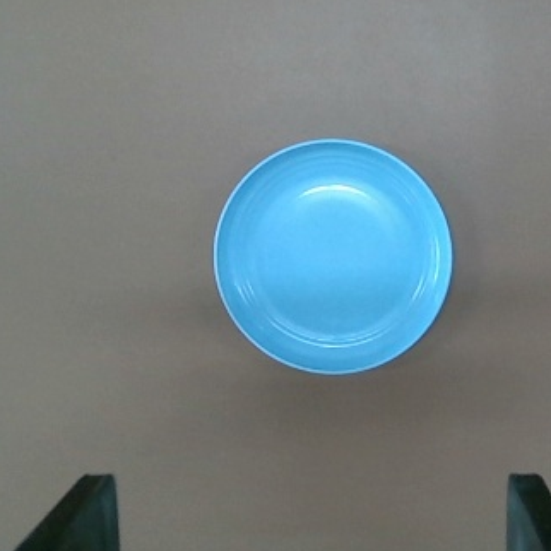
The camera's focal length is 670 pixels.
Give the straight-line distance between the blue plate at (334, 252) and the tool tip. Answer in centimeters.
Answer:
roughly 40.6 centimeters
